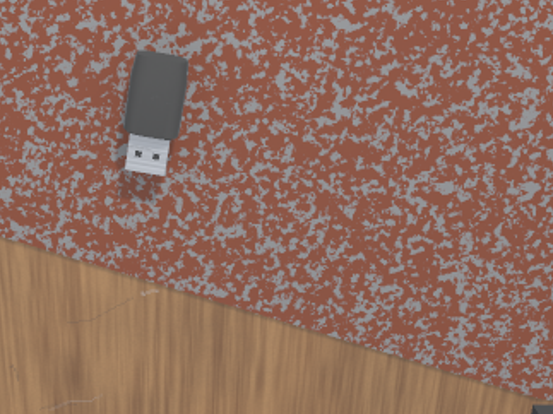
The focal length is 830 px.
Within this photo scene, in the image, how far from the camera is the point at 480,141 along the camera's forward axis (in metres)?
0.256

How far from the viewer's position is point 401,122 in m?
0.252

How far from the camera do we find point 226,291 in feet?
0.882

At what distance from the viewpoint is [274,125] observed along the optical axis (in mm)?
249

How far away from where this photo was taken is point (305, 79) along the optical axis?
24.5 centimetres
